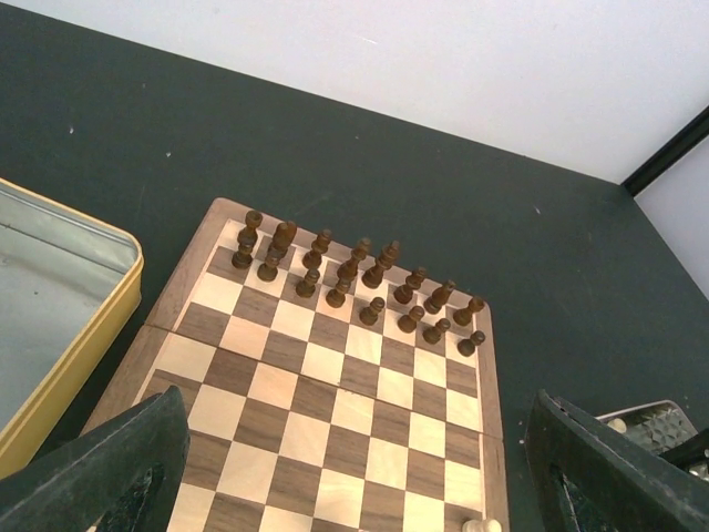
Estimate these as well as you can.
- Does the end effector need a leftward or rightward shift to align with the board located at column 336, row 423?
- left
- Does the end effector need a leftward or rightward shift to align with the pawn located at column 410, row 320?
- right
- How far does the hand need to go straight ahead to be even with the board?
- roughly 15.6 centimetres
- Would the pawn located at column 410, row 320 remain out ahead of the end effector after it moves 30 centimetres forward? (yes/no)
- no
- What's the end-effector-frame vertical offset between the gripper's line and the board?
- down 15.8 centimetres
